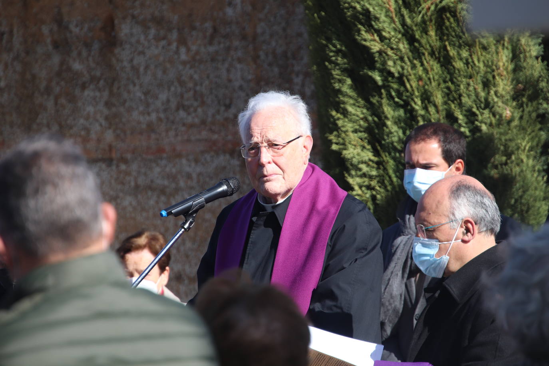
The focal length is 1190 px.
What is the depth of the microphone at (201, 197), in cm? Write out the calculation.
Opposite edges: (160, 215), (239, 182)
Real size across the line of sight ~ 41.0 cm
Size in the image = sqrt((239 - 160)**2 + (215 - 182)**2) = 86 px
Distance = focal length * real size / size in the image = 1190 * 41.0 / 86 = 567.3 cm
